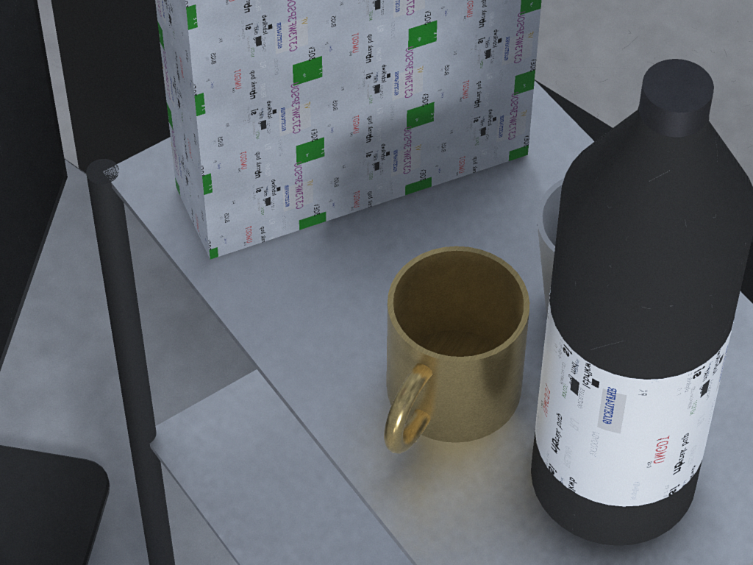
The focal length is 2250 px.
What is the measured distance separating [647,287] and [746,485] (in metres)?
0.242

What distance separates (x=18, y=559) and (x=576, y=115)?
587 mm

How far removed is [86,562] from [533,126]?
65.4cm

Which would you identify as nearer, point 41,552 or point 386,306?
point 386,306

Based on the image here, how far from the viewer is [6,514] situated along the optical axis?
183.2cm

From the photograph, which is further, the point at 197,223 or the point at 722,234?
the point at 197,223

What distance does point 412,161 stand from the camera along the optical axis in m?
1.284

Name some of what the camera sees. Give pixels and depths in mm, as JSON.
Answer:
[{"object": "mug", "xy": [454, 323], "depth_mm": 1240}]

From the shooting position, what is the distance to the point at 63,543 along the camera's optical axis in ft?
5.960

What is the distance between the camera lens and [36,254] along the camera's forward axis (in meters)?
1.823

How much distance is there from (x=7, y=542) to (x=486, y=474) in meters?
0.724

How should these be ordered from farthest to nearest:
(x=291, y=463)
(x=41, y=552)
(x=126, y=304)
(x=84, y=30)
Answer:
(x=84, y=30) > (x=41, y=552) > (x=291, y=463) > (x=126, y=304)

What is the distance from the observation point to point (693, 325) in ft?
3.333

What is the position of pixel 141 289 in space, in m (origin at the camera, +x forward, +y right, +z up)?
(1.979, -0.207, -0.006)

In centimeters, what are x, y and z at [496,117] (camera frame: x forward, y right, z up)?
(128.4, 6.9, 9.4)

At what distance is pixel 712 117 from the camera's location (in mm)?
3175

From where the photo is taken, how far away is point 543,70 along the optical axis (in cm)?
322.6

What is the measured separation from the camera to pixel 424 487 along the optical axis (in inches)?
46.88
